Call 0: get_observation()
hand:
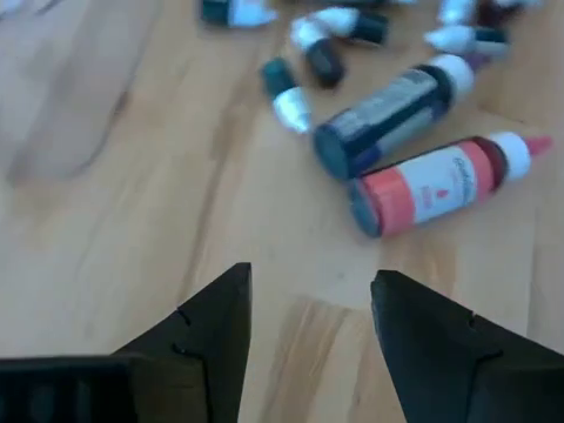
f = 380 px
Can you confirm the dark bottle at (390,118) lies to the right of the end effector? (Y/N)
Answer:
Y.
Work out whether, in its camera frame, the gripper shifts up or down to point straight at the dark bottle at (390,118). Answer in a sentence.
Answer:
The gripper should go up.
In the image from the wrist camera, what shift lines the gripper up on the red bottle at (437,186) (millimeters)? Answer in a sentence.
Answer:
Shift 69 millimetres right and 3 millimetres up.
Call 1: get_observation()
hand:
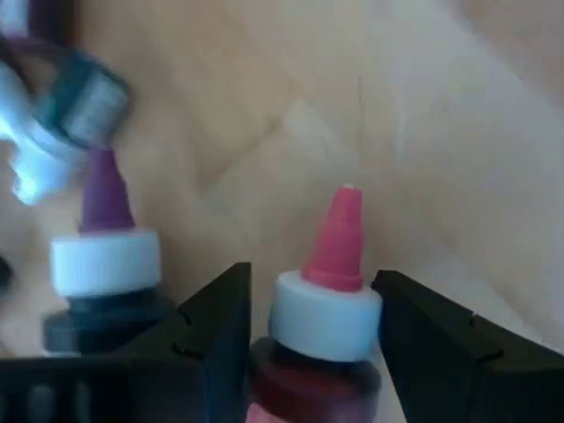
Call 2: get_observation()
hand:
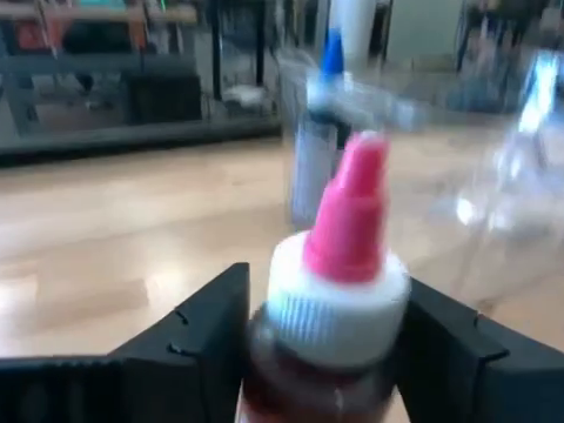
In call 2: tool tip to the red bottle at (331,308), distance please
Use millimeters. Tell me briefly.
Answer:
My estimate: 43 millimetres.
